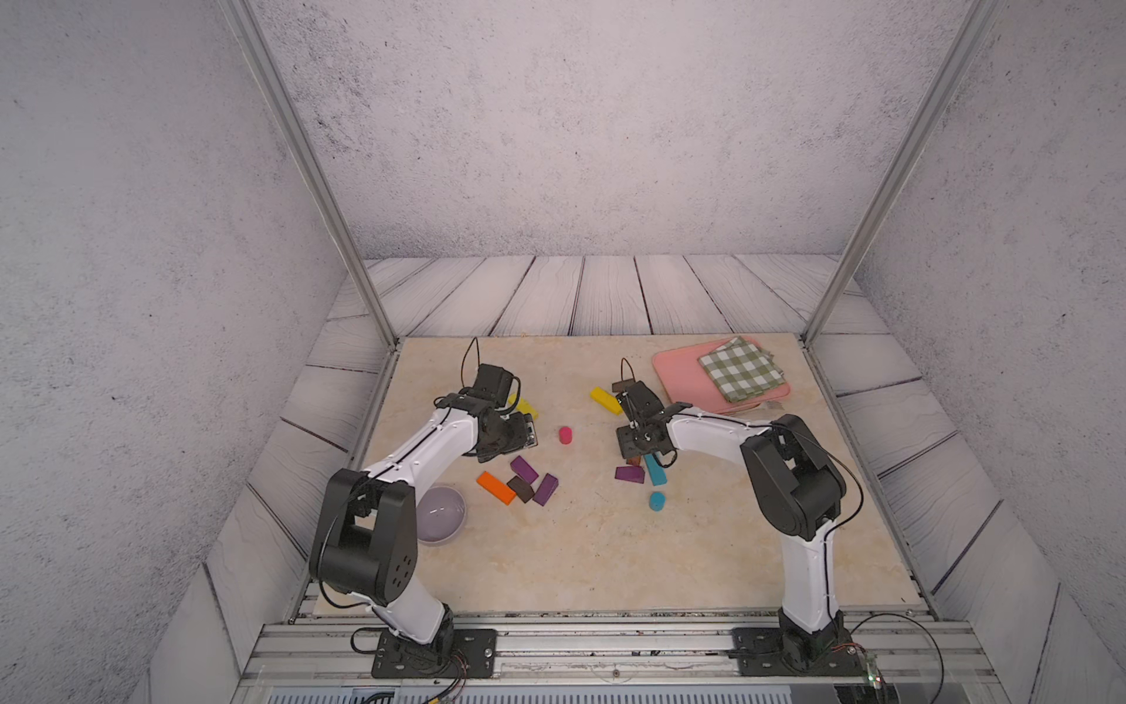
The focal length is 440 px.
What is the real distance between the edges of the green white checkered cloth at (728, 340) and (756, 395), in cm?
17.8
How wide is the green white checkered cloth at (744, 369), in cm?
18.1
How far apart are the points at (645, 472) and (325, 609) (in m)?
0.662
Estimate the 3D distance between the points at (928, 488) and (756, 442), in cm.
57.4
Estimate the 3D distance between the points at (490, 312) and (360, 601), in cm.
82.6
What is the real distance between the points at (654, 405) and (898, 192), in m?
0.692
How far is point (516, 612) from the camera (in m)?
0.813
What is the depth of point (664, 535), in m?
0.885
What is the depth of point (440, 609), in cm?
64.9
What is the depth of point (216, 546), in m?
0.668
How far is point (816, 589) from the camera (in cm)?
59.9
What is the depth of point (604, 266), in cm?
110.8
